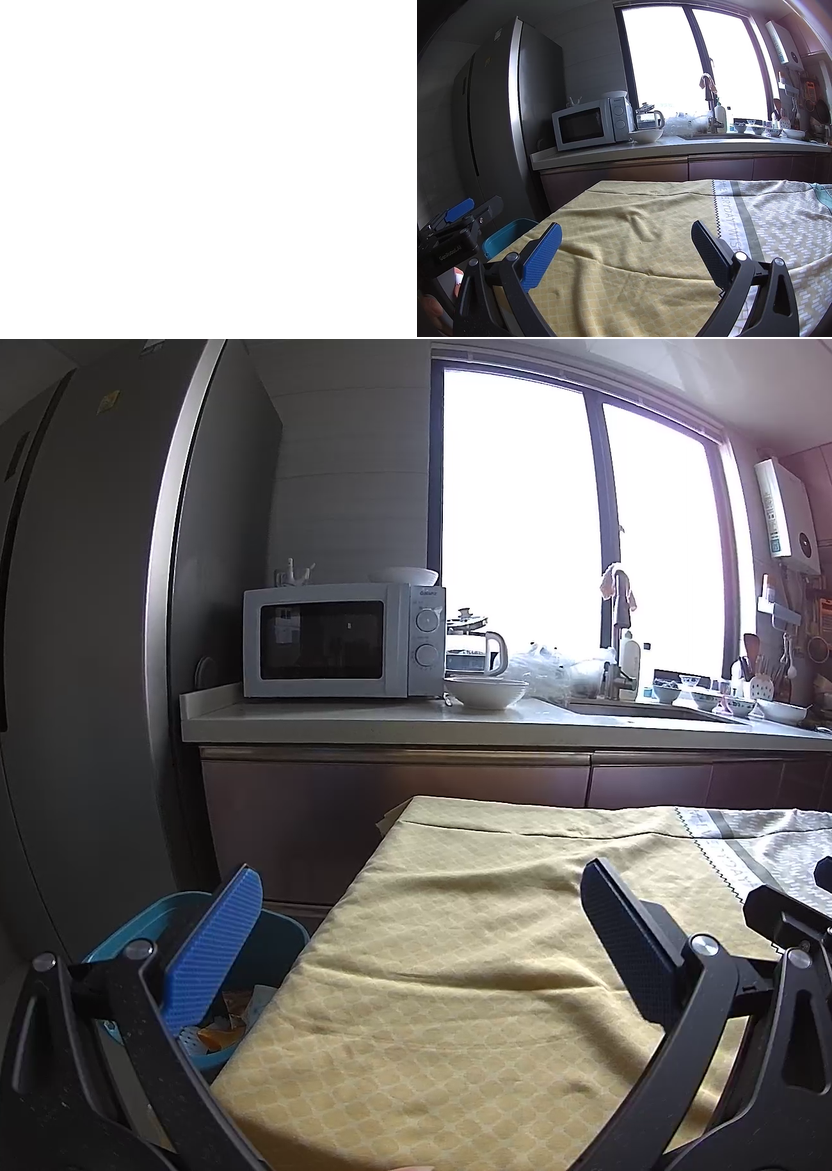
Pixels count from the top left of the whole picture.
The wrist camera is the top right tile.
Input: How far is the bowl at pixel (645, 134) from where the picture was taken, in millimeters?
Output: That's 750 millimeters.
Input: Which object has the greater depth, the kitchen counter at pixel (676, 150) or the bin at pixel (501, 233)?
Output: That would be the kitchen counter.
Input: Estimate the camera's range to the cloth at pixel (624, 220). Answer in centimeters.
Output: Around 31 centimeters.
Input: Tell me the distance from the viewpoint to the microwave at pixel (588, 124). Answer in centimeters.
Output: About 83 centimeters from the camera.
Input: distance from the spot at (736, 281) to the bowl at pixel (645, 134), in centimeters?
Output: Around 75 centimeters, point to point.
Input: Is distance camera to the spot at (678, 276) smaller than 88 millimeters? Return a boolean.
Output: False
